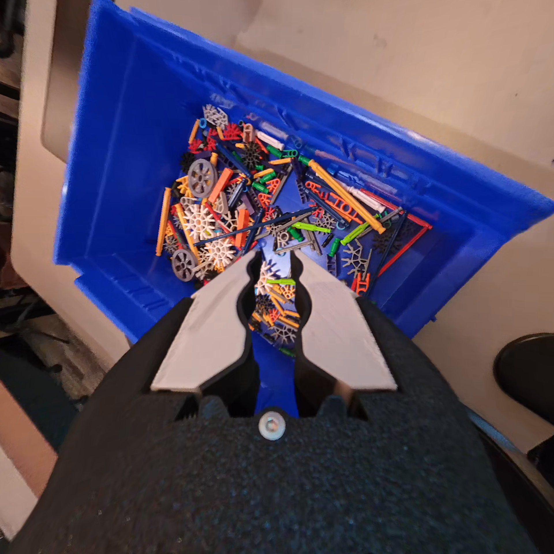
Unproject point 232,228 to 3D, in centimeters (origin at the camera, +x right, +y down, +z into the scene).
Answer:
(-4.6, -5.1, 24.2)

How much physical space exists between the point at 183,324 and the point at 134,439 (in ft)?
0.12

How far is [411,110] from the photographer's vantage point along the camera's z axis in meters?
0.18

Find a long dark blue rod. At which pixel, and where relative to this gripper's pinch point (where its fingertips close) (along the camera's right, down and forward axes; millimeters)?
[254, 226], offset (-22, -34, 76)

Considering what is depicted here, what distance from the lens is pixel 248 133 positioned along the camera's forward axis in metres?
0.22

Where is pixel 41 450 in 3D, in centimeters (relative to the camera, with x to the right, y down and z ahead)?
(-29.1, 21.4, 28.7)

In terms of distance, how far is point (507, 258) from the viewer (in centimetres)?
17.1

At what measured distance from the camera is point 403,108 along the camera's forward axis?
180 mm

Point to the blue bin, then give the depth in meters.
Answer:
(120, 155), 0.212 meters

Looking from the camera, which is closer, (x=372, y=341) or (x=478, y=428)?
(x=372, y=341)

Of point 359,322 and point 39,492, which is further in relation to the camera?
point 39,492

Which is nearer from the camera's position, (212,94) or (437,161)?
(437,161)

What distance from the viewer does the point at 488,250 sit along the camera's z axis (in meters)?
0.13

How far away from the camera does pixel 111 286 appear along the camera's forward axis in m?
0.23

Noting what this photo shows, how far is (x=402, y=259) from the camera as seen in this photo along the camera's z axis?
19.5cm

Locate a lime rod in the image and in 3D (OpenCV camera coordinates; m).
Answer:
[280, 282], at (0.003, 0.005, 0.233)

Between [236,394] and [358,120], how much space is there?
0.404ft

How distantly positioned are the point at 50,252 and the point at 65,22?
331mm

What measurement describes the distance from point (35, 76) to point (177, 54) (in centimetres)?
37.3

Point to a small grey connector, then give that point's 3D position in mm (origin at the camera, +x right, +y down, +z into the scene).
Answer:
(282, 238), at (5, -37, 225)

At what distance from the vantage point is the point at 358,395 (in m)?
0.06
